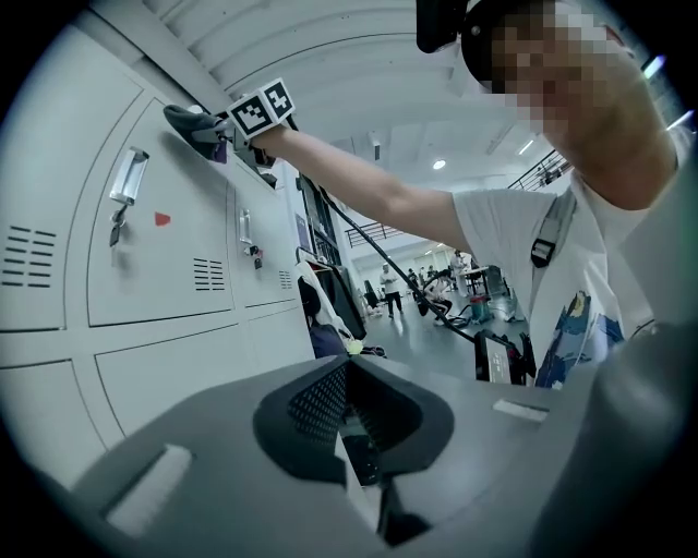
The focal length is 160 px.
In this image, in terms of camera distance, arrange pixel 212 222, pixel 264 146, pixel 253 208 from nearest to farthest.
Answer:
1. pixel 264 146
2. pixel 212 222
3. pixel 253 208

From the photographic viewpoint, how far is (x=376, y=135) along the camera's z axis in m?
3.600

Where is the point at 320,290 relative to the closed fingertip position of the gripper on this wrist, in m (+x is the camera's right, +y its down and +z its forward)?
(-0.212, 0.040, 1.006)

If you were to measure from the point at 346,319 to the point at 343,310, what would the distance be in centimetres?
8.7

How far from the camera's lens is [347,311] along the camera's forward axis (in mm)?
1395

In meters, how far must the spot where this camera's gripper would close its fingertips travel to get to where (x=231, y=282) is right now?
0.322

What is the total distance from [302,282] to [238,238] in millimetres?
760

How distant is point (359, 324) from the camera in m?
1.406

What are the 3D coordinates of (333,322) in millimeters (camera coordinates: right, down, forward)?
(-117, 317, 1126)

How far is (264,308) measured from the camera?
0.388 metres

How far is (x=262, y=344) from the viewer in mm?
343

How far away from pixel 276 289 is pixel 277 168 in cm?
192.3

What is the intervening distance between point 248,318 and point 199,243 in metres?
0.185

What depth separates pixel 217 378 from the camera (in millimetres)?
208

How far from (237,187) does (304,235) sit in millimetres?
1707

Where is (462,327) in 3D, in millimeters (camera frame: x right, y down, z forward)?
(1846, 829, 2319)

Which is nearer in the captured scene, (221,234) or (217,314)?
(217,314)

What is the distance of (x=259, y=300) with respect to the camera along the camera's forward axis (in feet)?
1.231

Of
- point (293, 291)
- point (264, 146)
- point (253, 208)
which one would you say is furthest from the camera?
point (293, 291)

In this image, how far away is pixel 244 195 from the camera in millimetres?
388

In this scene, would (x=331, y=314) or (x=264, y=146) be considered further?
(x=331, y=314)

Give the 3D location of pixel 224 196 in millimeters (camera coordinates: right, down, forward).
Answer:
(-297, -190, 310)

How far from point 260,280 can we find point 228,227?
15.3 centimetres

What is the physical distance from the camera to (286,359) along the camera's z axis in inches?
16.33

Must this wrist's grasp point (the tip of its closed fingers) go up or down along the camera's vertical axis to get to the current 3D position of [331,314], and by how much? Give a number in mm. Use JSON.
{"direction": "down", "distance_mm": 211}
